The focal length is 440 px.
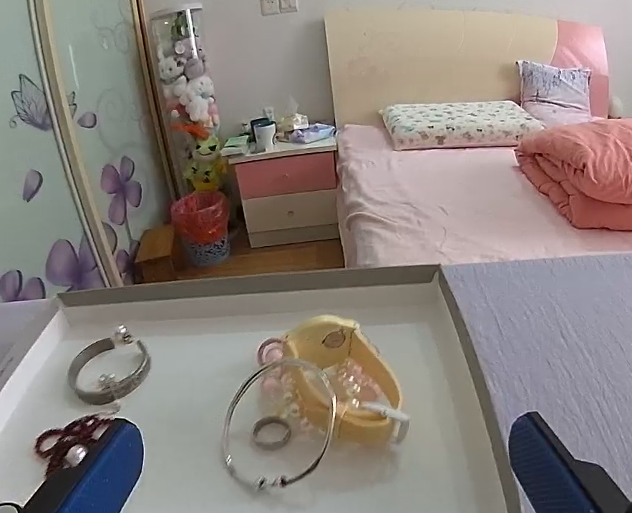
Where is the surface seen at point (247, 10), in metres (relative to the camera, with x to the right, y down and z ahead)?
(-0.331, -1.186, 1.868)

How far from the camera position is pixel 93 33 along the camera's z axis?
1.44 meters

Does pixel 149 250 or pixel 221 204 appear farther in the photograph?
pixel 221 204

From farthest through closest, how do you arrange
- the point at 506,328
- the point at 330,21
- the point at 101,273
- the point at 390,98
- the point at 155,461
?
1. the point at 390,98
2. the point at 330,21
3. the point at 101,273
4. the point at 506,328
5. the point at 155,461

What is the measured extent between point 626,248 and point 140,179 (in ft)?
6.16

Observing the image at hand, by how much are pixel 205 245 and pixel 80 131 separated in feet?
2.46

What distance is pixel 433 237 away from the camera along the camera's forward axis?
105.4 cm

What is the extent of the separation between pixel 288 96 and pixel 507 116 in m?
1.03

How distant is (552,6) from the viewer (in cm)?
178.3

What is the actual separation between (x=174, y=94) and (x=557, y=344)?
1965 millimetres

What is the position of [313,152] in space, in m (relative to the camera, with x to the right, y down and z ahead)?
(-0.013, -0.445, 1.846)

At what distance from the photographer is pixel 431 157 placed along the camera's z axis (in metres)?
1.58

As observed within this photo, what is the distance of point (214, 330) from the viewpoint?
32.2 cm

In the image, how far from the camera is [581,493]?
6.5 cm

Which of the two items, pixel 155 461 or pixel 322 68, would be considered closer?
pixel 155 461

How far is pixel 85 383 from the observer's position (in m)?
0.28

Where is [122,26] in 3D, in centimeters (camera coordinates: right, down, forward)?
(-87.8, -106.8, 168.3)

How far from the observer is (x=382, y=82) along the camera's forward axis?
1.96m

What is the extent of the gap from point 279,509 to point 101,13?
1.94m

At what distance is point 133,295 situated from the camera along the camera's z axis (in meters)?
0.34

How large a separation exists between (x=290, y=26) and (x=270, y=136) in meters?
0.57

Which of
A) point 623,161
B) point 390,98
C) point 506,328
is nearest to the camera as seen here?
point 506,328
